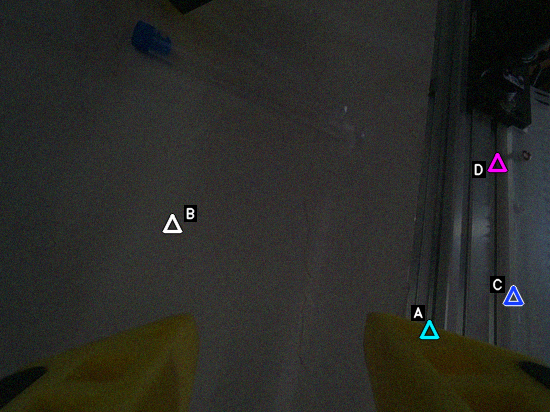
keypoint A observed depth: 7.8 cm
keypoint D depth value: 29.7 cm
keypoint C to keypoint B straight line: 25.4 cm
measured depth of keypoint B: 18.1 cm
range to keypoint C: 25.3 cm
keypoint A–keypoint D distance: 28.0 cm
